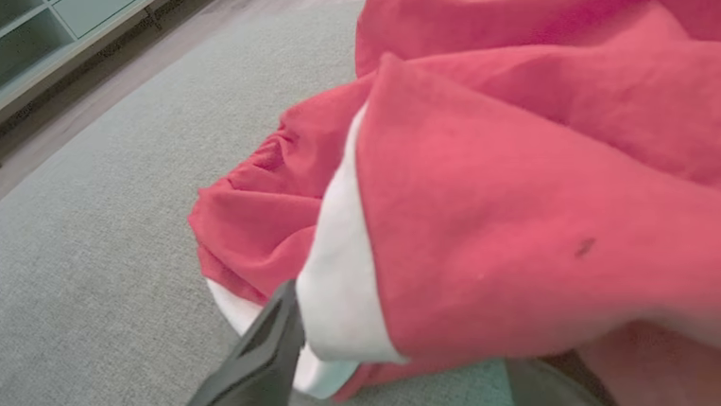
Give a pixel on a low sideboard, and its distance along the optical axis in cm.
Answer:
[8, 8], 182.0 cm

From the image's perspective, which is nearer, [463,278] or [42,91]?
[463,278]

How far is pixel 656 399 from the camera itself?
8.2cm

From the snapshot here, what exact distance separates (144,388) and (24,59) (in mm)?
2166

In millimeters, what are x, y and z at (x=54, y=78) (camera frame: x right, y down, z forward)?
(-1181, -477, 1929)

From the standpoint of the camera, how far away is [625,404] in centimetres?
8.5

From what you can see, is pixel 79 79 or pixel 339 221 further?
pixel 79 79

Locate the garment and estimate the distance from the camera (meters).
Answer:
(593, 189), 0.075 meters

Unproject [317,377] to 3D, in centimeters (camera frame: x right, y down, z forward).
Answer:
(-1.2, 4.7, 12.3)

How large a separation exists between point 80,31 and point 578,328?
7.437ft

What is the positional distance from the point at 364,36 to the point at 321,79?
0.392 ft

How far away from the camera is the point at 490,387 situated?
11.6cm

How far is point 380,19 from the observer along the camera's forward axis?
6.81 inches

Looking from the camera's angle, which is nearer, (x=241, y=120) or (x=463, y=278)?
(x=463, y=278)

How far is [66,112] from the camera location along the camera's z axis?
1939 mm

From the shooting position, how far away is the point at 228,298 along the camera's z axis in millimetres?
147

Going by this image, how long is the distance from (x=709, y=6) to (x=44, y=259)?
13.12 inches

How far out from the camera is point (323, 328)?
0.278ft

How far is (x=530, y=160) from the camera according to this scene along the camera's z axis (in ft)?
0.26
